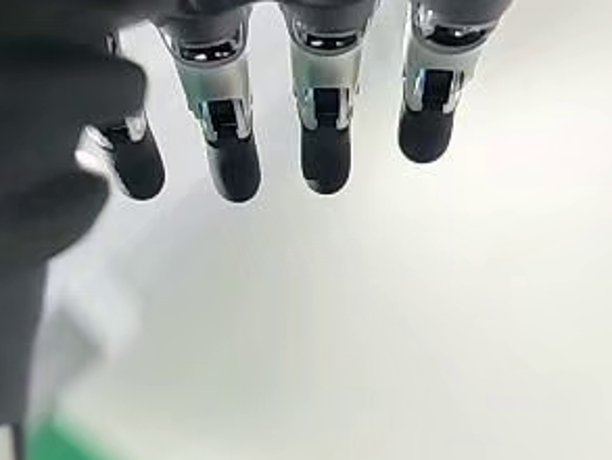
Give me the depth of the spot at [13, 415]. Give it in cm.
Around 6.9 cm.
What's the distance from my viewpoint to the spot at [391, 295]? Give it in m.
Estimated at 0.724 m.
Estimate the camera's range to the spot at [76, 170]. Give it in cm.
Estimated at 6.3 cm.
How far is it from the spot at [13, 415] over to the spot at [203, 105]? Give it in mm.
It comes to 106 mm.
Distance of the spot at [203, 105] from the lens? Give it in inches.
The camera is 6.4 in from the spot at [203, 105].
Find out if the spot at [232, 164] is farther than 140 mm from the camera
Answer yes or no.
yes
